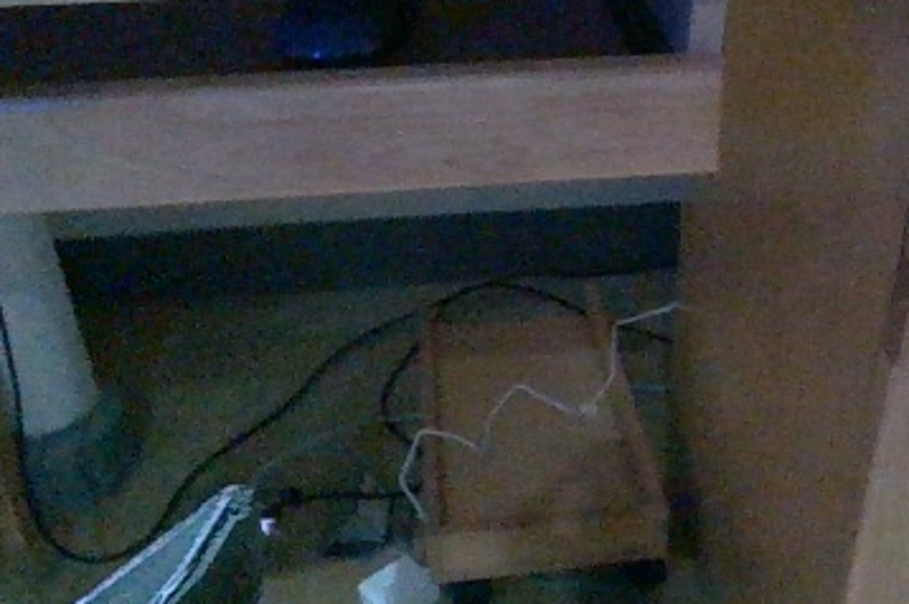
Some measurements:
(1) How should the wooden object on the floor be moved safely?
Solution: Clear the cables off it first, then lift it slowly by its edges so nothing gets snagged.
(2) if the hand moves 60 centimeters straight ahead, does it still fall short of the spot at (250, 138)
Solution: no
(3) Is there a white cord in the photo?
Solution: Yes, there is a thin white cord.
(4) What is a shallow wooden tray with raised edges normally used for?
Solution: It is normally used for holding or carrying things.
